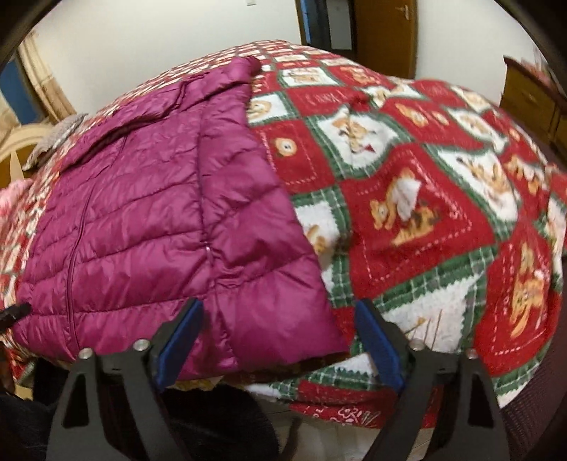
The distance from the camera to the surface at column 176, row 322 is 3.4 in.
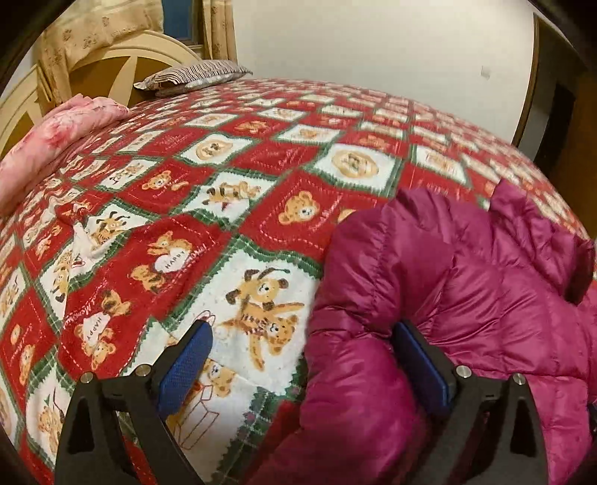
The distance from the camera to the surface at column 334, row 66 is 51.2 in.
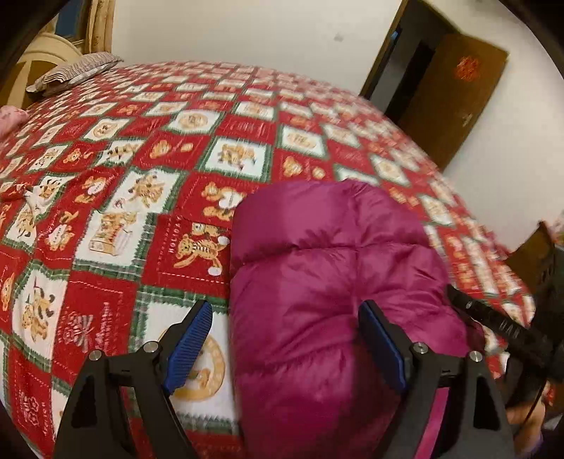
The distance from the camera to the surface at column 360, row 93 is 67.7 in.
